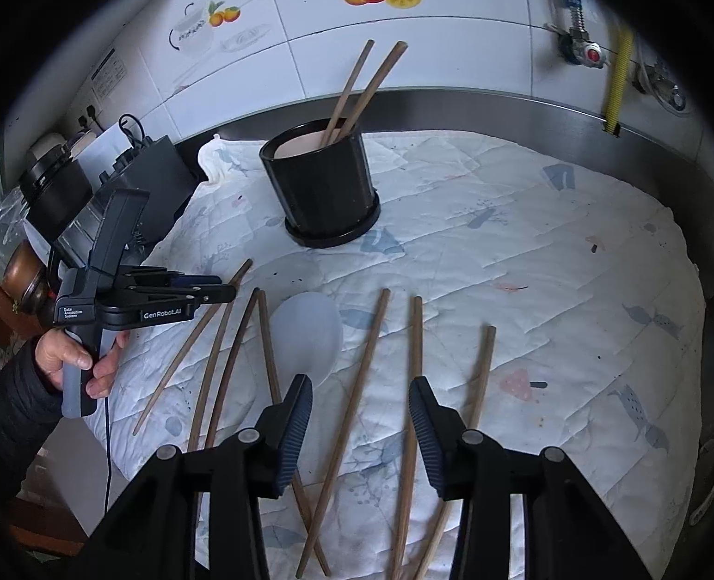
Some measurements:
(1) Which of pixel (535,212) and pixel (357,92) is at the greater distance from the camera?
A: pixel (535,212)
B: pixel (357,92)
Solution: B
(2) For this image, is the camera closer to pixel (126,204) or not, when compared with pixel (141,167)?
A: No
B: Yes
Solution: B
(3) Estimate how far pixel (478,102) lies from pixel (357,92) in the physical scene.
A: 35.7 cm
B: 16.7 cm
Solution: B
